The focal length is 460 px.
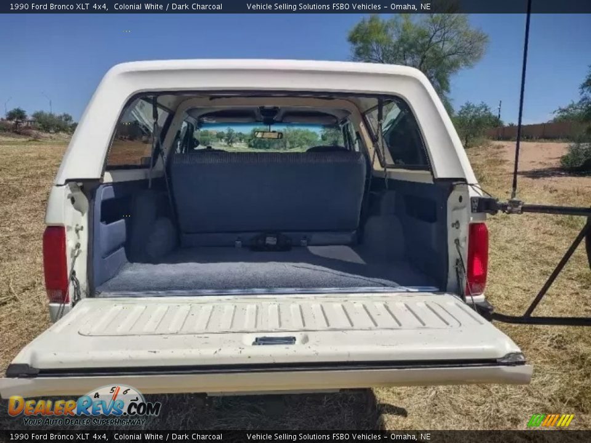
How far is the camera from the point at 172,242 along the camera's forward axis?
143 inches

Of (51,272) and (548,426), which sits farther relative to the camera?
(548,426)

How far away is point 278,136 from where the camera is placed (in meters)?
4.48

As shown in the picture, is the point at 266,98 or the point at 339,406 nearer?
the point at 339,406

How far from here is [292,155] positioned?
3.72m

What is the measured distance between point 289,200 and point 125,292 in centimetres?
170

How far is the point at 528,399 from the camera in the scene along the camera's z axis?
307cm

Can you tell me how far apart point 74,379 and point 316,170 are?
248 cm

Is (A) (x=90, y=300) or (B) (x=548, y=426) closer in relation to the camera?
(A) (x=90, y=300)

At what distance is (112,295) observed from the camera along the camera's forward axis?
7.85 ft

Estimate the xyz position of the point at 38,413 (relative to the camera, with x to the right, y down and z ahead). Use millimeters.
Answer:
(-1309, 977, 2342)

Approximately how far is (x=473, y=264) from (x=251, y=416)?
5.26 feet

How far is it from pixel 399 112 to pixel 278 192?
117 centimetres

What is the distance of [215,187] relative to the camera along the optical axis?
368cm

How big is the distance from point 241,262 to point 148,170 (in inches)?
45.6

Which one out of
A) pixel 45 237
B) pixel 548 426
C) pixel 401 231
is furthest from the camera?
pixel 401 231

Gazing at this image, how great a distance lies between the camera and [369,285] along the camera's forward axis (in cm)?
265

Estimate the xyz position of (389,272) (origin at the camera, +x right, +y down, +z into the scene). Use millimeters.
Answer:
(602, 329, 2945)

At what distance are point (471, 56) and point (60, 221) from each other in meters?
26.2

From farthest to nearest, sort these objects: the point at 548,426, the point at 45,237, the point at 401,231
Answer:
the point at 401,231 > the point at 548,426 > the point at 45,237

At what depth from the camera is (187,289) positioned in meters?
2.56

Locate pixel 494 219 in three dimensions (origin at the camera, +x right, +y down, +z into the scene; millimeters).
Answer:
(3889, -30, 8977)

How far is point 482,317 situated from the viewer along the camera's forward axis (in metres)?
2.12
